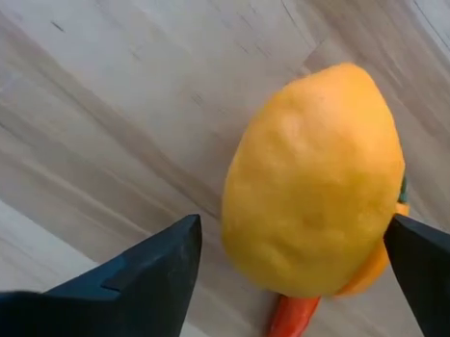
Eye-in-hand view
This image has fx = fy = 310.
the oval yellow lemon depth from viewpoint (centimeters):
8.6
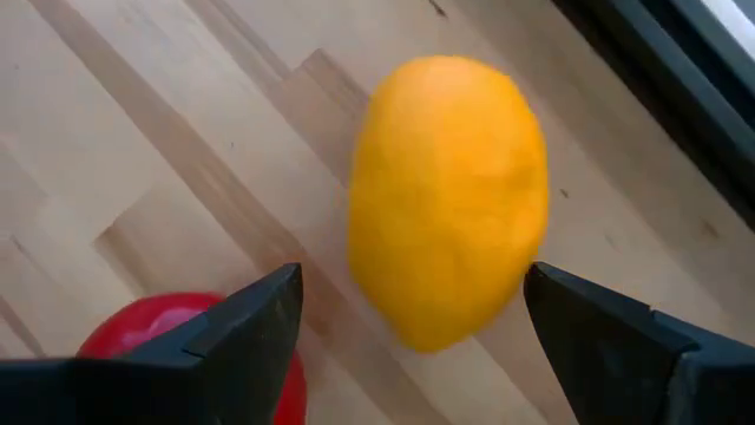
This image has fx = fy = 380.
the red fruit depth from viewpoint (centimeters):
10.3
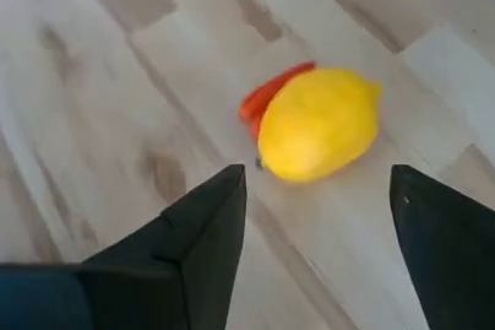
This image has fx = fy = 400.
the lemon depth from viewpoint (centimeters):
18.4
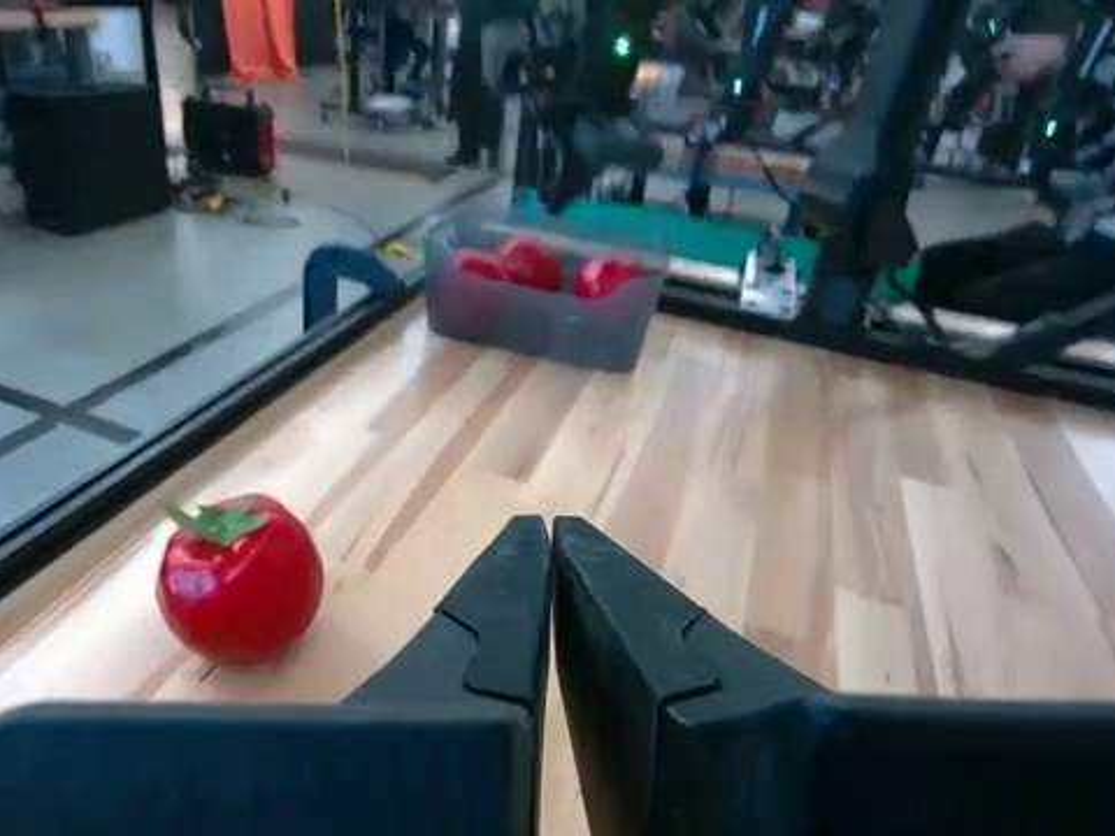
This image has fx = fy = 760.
the red fruit depth from viewpoint (centimeters):
28.9
